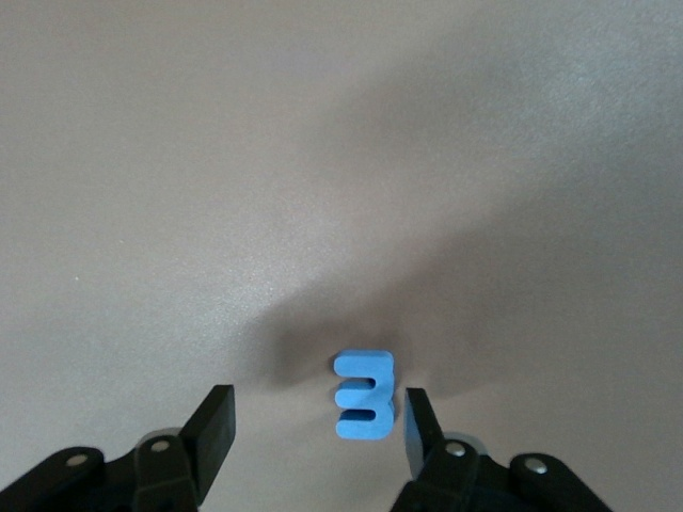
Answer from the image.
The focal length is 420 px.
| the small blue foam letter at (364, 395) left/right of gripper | right |
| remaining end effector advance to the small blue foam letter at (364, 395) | 0.7 centimetres |
